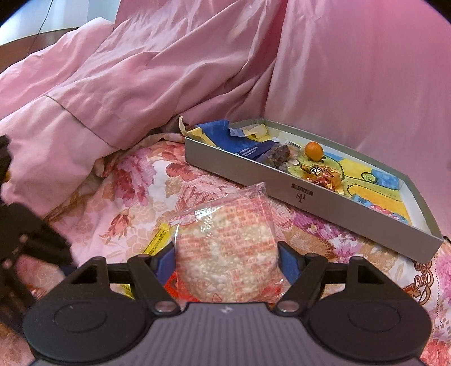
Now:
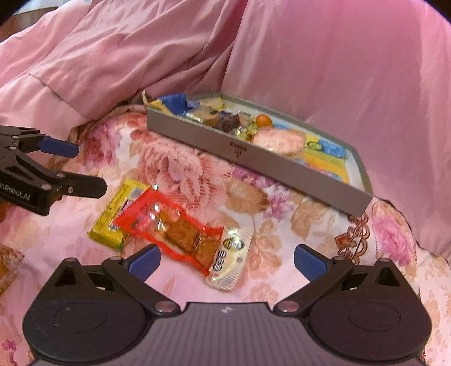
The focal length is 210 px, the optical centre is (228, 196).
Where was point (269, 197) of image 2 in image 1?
[336, 249]
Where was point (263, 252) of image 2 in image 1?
hidden
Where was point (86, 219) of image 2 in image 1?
hidden
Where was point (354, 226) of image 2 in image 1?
[420, 274]
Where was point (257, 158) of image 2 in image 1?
[325, 203]
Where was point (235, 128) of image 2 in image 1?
[286, 161]
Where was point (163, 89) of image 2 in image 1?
[201, 115]
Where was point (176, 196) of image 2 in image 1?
hidden
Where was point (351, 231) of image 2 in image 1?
[417, 281]
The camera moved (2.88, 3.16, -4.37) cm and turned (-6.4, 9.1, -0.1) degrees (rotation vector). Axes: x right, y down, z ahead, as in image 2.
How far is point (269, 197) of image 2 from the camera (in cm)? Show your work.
Match in image 1: (336, 249)
Lens distortion: too large to triangulate
Depth by eye ≈ 25.4 cm
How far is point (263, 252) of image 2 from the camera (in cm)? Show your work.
Match in image 1: hidden, so can't triangulate
Depth by eye ≈ 25.1 cm
